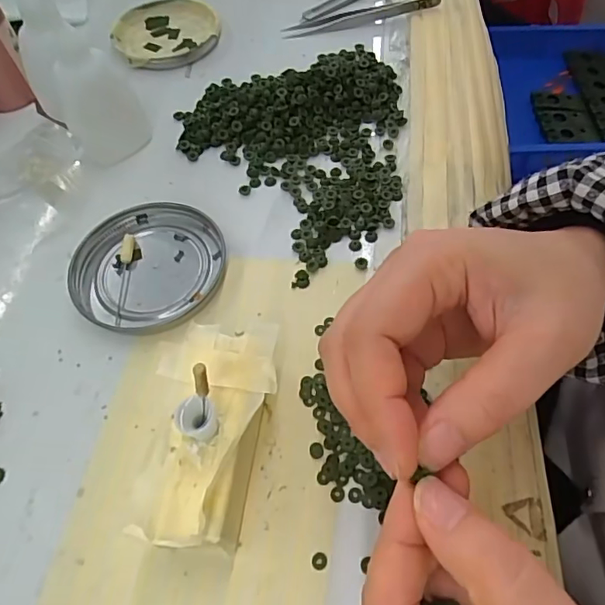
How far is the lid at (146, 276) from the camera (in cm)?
28.0
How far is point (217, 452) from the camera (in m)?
0.200
